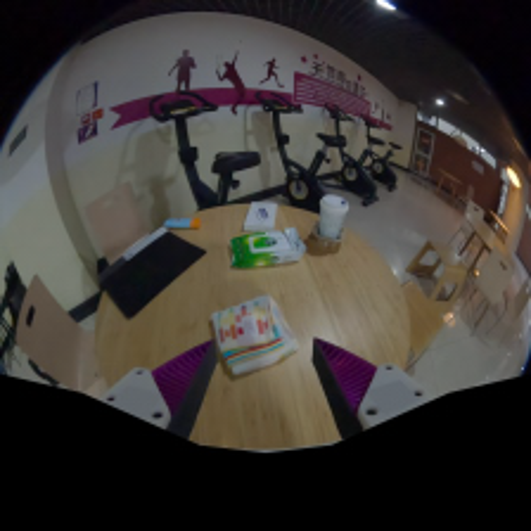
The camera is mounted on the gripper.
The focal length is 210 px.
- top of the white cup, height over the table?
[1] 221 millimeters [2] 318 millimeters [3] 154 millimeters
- [3]
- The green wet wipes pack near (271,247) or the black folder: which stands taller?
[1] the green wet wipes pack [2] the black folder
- [1]
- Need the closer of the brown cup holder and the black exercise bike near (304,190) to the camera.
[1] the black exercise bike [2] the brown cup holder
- [2]
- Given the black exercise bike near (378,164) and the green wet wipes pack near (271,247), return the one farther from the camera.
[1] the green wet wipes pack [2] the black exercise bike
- [2]
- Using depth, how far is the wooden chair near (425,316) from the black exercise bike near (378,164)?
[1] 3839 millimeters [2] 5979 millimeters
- [1]
